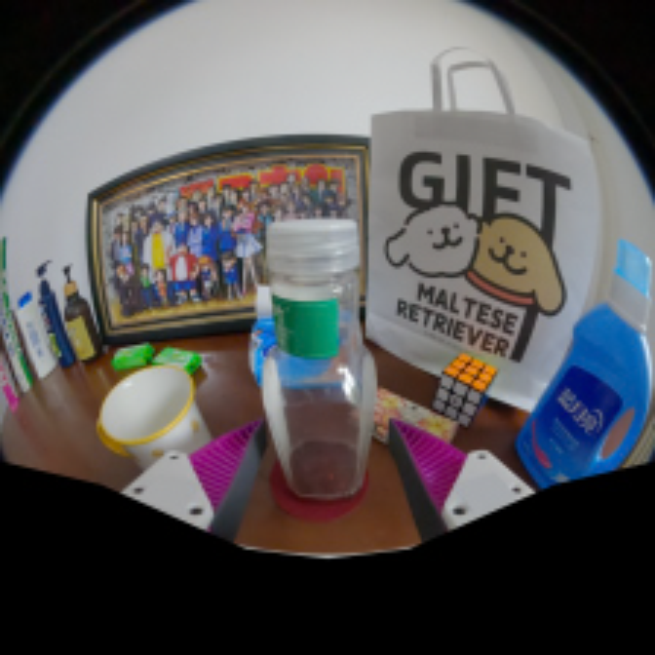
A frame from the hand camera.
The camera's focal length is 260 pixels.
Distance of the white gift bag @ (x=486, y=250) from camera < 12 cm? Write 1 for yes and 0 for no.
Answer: 0
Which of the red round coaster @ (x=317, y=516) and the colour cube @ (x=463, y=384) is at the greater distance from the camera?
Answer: the colour cube
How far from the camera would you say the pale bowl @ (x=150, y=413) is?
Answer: 19.6 cm
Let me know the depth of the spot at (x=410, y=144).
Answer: 23.6 cm
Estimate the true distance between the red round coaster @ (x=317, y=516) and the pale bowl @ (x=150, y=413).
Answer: 18.3 cm
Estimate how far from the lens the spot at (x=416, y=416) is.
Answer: 24.1 cm
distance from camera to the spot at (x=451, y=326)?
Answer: 28.6 cm
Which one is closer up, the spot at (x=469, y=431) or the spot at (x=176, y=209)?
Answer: the spot at (x=469, y=431)
